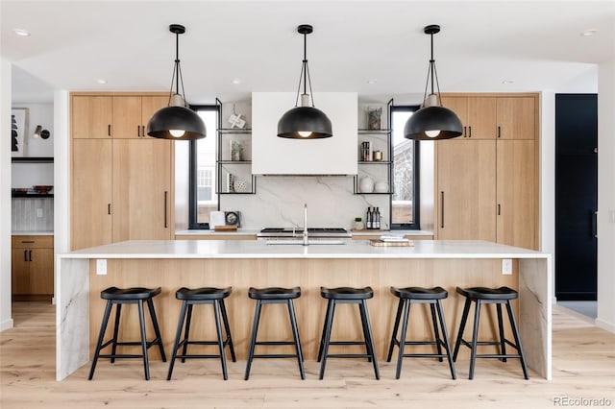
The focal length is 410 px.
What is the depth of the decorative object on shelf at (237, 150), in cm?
520.3
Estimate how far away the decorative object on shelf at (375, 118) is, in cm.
523.0
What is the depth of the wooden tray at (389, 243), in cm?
313.1
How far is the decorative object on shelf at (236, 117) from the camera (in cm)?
523.0
